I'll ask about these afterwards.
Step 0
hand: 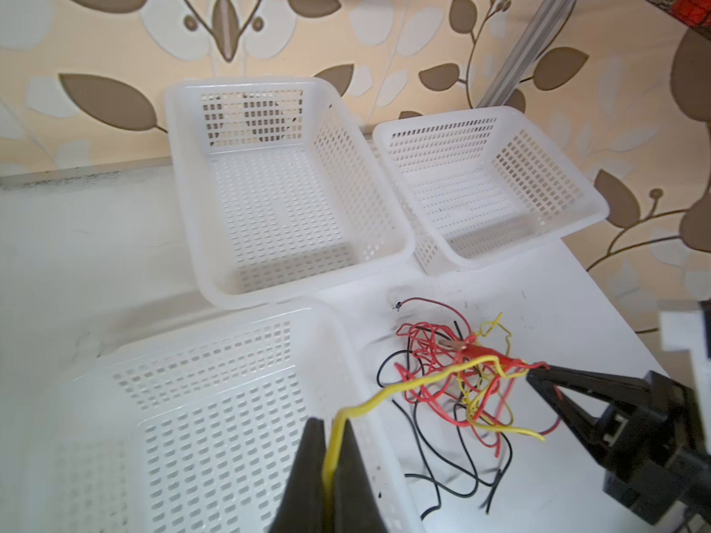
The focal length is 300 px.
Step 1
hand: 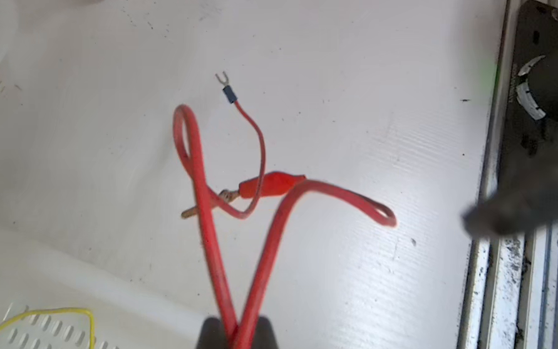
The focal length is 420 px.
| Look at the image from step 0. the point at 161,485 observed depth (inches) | 11.0 |
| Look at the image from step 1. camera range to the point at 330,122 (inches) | 15.7 |
